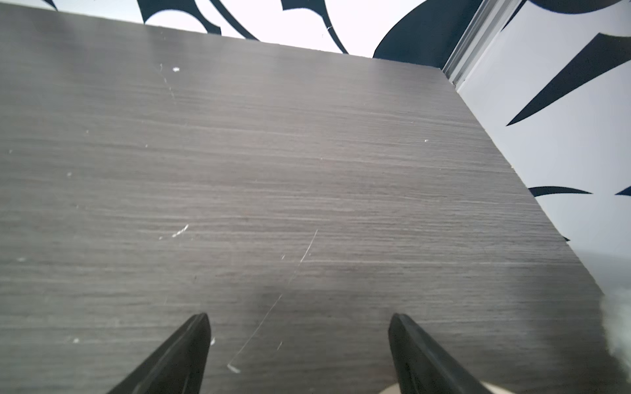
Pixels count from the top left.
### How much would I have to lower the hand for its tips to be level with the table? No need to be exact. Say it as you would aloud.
four centimetres

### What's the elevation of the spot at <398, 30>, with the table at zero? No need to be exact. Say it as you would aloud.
four centimetres

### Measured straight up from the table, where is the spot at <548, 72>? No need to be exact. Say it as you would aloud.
six centimetres

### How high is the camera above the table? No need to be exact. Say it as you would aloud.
fifteen centimetres

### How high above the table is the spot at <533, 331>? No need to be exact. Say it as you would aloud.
zero centimetres

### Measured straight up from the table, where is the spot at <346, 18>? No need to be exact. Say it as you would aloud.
four centimetres

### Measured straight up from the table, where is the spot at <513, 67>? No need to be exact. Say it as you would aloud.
four centimetres

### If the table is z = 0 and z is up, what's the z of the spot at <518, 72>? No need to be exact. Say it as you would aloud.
four centimetres

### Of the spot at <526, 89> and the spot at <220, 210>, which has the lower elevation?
the spot at <220, 210>

